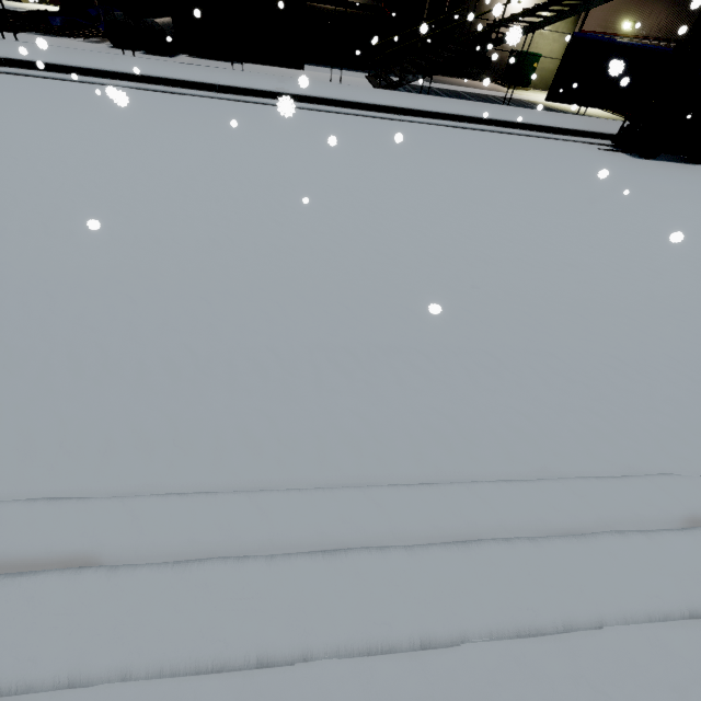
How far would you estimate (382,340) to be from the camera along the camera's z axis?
3.14 m

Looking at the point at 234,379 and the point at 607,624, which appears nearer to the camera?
the point at 607,624

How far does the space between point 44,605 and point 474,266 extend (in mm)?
4483

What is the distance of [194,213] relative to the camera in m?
4.44

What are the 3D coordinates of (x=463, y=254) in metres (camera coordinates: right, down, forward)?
(1.45, -1.23, 4.49)

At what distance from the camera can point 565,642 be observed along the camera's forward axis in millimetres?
1494

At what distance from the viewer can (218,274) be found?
354 centimetres

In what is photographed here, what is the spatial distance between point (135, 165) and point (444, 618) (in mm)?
6595

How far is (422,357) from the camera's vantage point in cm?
303

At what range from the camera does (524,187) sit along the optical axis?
6.82m

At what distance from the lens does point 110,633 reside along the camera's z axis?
1.31 m

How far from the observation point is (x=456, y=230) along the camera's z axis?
16.4 ft

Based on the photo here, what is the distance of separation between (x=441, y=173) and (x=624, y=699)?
7356mm

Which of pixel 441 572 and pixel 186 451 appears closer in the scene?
pixel 441 572

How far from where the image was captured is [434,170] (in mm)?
6957

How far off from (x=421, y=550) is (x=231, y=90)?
11603 mm

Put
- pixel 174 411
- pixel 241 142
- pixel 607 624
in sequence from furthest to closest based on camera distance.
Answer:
pixel 241 142, pixel 174 411, pixel 607 624

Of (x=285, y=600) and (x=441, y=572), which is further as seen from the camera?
(x=441, y=572)

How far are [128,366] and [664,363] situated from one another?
4729mm

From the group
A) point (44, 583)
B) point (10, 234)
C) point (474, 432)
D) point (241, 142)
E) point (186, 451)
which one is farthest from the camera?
point (241, 142)

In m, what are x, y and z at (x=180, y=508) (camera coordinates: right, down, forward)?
(-0.90, 0.84, 1.85)

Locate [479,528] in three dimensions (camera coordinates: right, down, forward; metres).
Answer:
(0.72, 1.00, 1.97)

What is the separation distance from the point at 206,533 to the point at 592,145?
1406 centimetres
